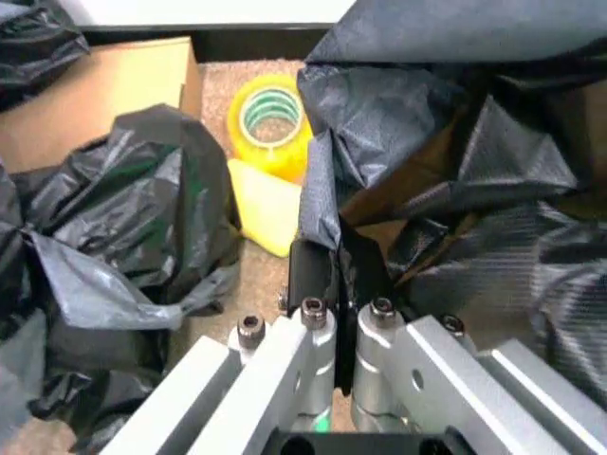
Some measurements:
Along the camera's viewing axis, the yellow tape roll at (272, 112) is 444 millimeters out.
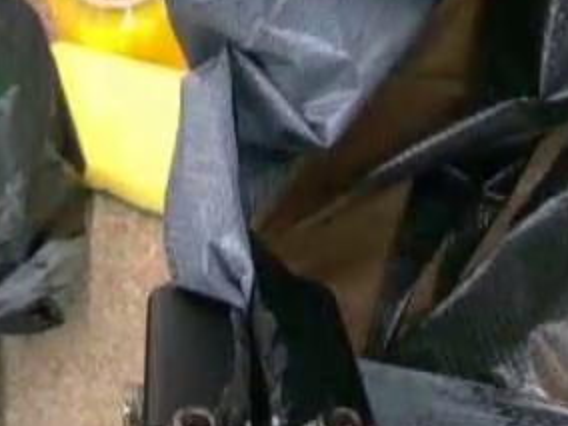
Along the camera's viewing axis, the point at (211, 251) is 125 millimeters out.
